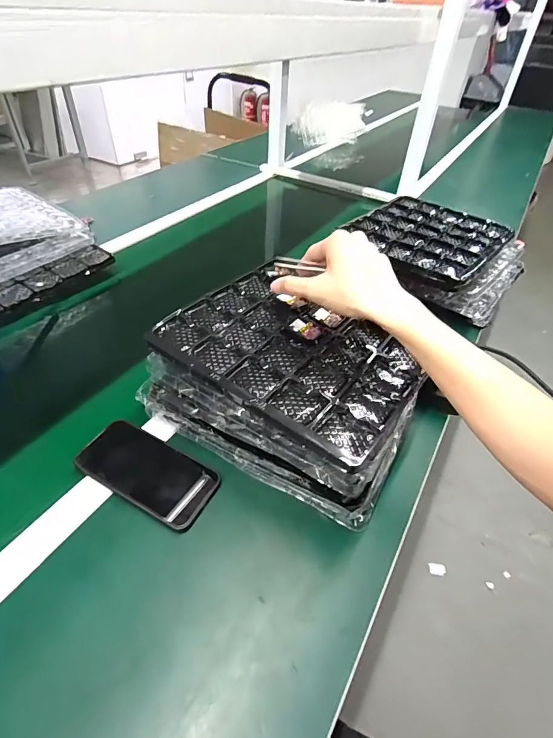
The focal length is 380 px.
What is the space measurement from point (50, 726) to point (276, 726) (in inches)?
6.88

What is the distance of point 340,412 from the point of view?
0.39 m

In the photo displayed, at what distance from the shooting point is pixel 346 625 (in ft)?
1.18

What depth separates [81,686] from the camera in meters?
0.31

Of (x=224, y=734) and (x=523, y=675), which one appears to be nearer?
(x=224, y=734)

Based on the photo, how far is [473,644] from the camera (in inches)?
40.81

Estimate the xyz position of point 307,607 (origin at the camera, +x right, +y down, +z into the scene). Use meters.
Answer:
(0.029, 0.228, 0.368)

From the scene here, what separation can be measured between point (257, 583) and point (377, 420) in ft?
0.65

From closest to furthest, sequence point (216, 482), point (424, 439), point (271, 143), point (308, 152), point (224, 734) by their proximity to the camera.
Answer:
point (224, 734) < point (216, 482) < point (424, 439) < point (271, 143) < point (308, 152)

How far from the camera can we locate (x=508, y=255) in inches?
29.56

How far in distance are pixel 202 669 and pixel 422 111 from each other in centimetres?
120.2

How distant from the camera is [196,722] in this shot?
0.998ft

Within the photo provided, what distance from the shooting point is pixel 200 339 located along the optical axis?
0.46 metres

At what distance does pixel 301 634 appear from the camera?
35.2 cm

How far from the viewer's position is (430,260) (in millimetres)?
667

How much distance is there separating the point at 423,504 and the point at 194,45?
1.75 m

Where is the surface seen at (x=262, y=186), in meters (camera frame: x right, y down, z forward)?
(-0.047, -0.633, 1.331)

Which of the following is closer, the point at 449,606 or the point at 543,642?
the point at 543,642

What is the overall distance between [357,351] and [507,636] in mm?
1029

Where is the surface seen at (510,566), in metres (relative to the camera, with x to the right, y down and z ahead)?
(0.658, 0.553, 1.077)

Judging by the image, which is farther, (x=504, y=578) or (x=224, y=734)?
(x=504, y=578)

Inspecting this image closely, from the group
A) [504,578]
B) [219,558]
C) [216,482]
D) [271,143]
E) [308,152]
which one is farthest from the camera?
[308,152]

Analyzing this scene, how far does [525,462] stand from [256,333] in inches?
12.10
